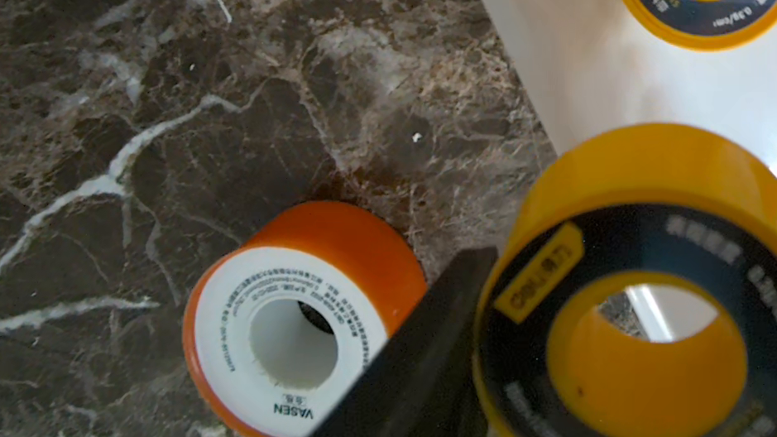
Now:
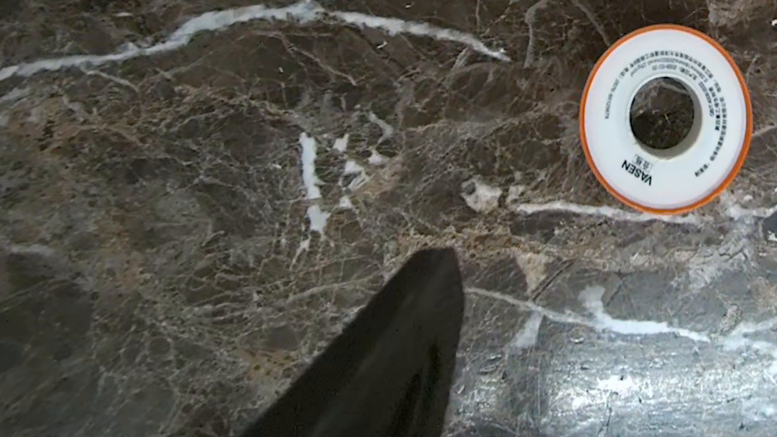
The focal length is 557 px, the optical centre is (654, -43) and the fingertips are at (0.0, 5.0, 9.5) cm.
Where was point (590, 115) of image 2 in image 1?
[211, 371]
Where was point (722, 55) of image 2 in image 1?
[323, 250]
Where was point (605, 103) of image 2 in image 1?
[222, 355]
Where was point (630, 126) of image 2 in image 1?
[262, 367]
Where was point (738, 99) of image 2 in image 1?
[361, 295]
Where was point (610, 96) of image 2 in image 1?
[224, 346]
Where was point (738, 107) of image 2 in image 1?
[366, 302]
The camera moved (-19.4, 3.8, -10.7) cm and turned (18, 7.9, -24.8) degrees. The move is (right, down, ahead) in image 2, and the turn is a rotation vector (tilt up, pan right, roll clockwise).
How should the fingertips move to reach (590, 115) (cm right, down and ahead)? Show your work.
Same point in image 1: (211, 371)
Lens distortion: small
Corrected for the turn = (211, 371) rotated by (-18, -7.9, 24.8) degrees = (-380, 443)
Parallax in x = -380 - 590 = -970 px
Pixels from centre = -380 - 654 = -1034 px
Depth = (focal length × move right - pixels from centre × move ahead) / parallax = (557 × (-19.4) - (-1034) × (-10.7)) / (-970) = (-10805.8 - 11063.8) / (-970) = -21869.6 / (-970) = 22.5 cm
Right of the camera ≈ -2.6 cm
Down from the camera ≈ 6.0 cm
Offset = (right, down, depth) - fingertips = (-2.6, 6.0, 22.5) - (0.0, 5.0, 9.5) = (-2.6, 1.0, 13.0) cm
If I closed now, would that point be between the fingertips? no
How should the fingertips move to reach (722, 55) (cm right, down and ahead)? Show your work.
Same point in image 1: (323, 250)
Lens distortion: small
Corrected for the turn = (323, 250) rotated by (-18, -7.9, 24.8) degrees = (-59, 311)
Parallax in x = -59 - 722 = -781 px
Pixels from centre = -59 - 654 = -713 px
Depth = (focal length × move right - pixels from centre × move ahead) / parallax = (557 × (-19.4) - (-713) × (-10.7)) / (-781) = (-10805.8 - 7629.1) / (-781) = -18434.9 / (-781) = 23.6 cm
Right of the camera ≈ 2.9 cm
Down from the camera ≈ 3.9 cm
Offset = (right, down, depth) - fingertips = (2.9, 3.9, 23.6) - (0.0, 5.0, 9.5) = (2.9, -1.1, 14.1) cm
If I closed now, would that point be between the fingertips? no
